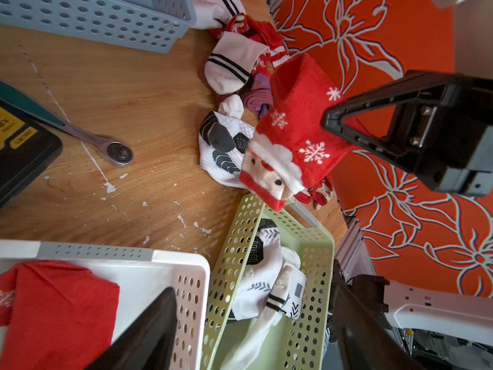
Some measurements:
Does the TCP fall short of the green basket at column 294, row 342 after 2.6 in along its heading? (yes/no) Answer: yes
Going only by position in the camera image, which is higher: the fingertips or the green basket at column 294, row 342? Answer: the fingertips
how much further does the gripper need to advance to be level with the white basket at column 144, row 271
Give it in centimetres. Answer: 11.9 cm
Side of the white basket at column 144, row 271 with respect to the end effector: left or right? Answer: left
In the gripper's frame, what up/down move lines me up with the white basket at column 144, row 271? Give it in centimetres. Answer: 12.5 cm down
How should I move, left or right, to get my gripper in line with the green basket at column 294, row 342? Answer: right
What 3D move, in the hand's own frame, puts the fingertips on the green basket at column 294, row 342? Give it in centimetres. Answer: 7.2 cm right, 31.6 cm down, 14.1 cm forward
